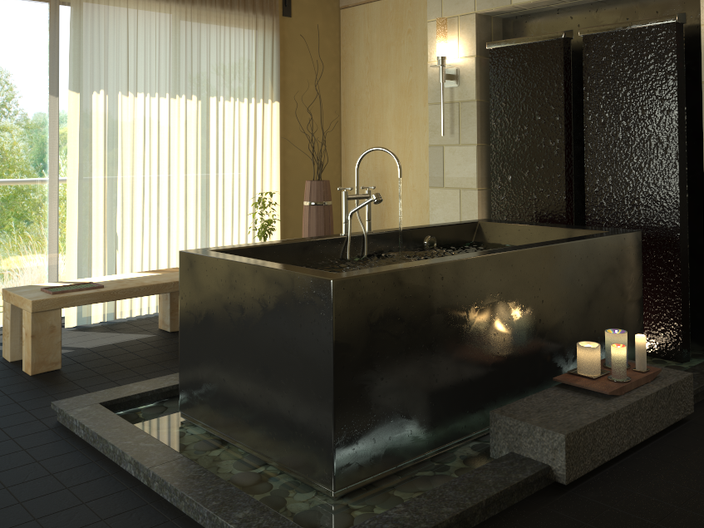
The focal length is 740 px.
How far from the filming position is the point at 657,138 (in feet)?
13.1

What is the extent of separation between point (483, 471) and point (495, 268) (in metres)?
0.85

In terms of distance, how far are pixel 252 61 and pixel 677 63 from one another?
3219mm

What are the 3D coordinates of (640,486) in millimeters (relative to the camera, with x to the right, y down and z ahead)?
(1043, 805, 2641)

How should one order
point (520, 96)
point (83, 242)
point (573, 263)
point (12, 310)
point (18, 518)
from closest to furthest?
point (18, 518) < point (573, 263) < point (12, 310) < point (520, 96) < point (83, 242)

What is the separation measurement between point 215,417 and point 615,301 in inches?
80.7

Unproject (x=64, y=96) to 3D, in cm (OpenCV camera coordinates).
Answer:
(-198, -116, 513)

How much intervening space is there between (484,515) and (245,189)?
3960 mm

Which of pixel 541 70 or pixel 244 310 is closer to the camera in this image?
pixel 244 310

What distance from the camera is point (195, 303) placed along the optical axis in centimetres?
319

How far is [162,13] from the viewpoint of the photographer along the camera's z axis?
208 inches

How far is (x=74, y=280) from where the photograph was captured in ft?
15.3

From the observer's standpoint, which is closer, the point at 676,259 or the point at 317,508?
the point at 317,508

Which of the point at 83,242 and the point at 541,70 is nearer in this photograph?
the point at 541,70

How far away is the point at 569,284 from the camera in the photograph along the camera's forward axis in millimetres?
3423

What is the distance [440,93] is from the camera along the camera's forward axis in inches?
197

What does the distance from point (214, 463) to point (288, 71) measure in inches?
156

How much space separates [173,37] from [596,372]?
3853mm

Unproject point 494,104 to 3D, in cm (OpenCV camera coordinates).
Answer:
(94, -105, 482)

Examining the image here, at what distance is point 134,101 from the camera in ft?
17.1

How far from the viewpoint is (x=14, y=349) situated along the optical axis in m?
4.37

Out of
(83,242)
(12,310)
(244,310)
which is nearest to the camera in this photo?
(244,310)

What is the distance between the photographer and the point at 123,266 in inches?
209
